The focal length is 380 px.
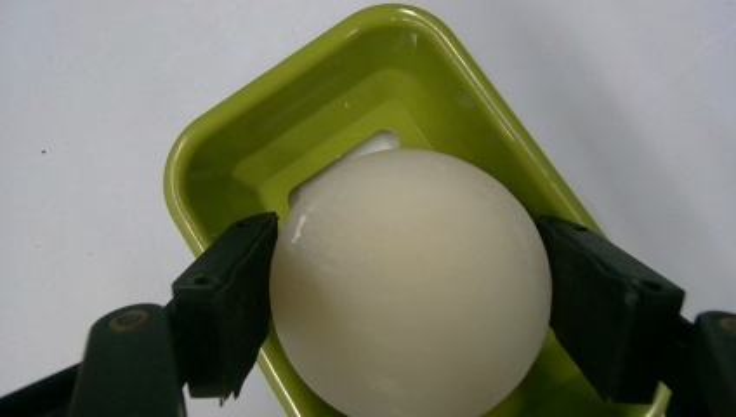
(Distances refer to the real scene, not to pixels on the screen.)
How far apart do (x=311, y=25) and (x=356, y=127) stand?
0.048m

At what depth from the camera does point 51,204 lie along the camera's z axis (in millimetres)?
147

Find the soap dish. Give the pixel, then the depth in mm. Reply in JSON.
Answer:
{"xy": [348, 112], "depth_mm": 128}

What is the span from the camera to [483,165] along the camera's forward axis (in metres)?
0.120

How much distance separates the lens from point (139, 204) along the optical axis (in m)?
0.143

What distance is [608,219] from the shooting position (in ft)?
0.417

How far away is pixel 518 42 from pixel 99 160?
0.165 meters

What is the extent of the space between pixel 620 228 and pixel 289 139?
0.115m

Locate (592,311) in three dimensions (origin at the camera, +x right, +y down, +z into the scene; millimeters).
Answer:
(43, 20, 72)

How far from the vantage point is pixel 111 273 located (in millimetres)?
141

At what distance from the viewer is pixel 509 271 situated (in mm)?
75

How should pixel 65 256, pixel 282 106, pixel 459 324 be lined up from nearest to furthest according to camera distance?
pixel 459 324 < pixel 282 106 < pixel 65 256

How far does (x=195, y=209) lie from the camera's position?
10.6 cm

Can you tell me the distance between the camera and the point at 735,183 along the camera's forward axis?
12.5 cm

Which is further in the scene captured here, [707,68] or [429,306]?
[707,68]

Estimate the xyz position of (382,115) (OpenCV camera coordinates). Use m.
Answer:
(0.005, -0.032, 0.130)

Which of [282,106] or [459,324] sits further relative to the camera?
[282,106]

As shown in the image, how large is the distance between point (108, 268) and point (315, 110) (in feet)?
0.325
